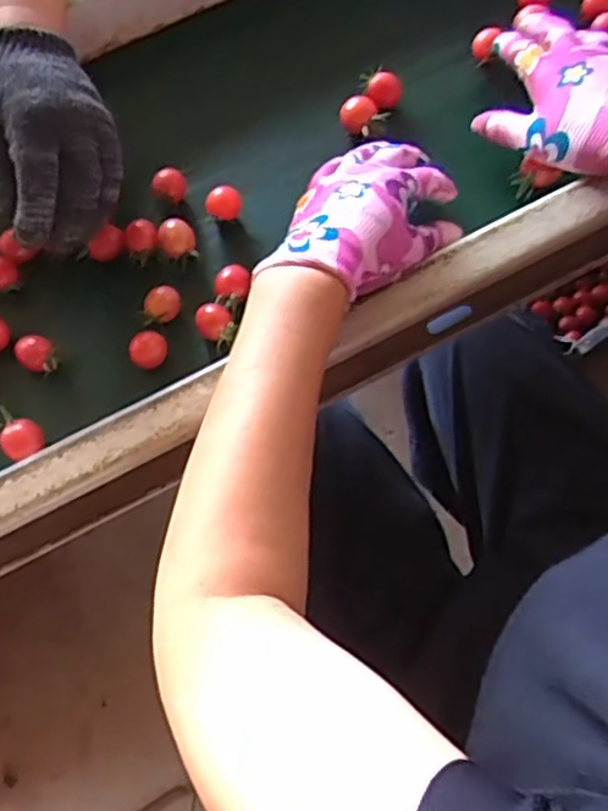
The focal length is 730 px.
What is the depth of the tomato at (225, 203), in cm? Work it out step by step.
Edge pixels: (204, 203), (242, 203)
Real size ~ 2.8 cm
Apparent size = 242 - 204 = 38 px
Distance = focal length * real size / apparent size = 730 * 2.8 / 38 = 53.8 cm
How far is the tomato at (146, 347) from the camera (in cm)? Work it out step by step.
Edge pixels: (148, 329), (148, 371)
Real size ~ 2.9 cm
Apparent size = 371 - 329 = 42 px
Distance = focal length * real size / apparent size = 730 * 2.9 / 42 = 50.4 cm
